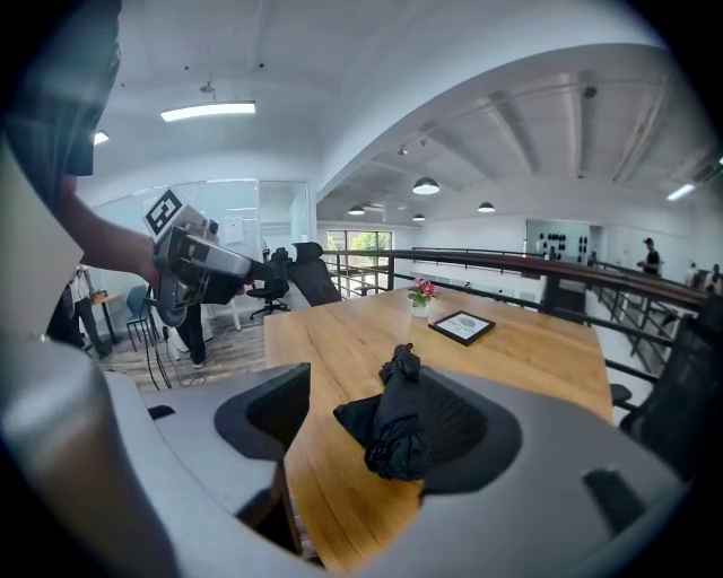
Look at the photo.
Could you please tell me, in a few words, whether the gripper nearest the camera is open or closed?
It is open.

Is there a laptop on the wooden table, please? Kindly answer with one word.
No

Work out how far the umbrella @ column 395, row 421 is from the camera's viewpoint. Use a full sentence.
The distance between the lens and the umbrella @ column 395, row 421 is 17.9 cm.

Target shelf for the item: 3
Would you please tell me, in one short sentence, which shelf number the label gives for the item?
The label gives shelf 3 for the item.

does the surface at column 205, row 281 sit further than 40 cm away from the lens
No

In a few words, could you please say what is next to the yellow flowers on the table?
The flowers are pink; a framed picture.

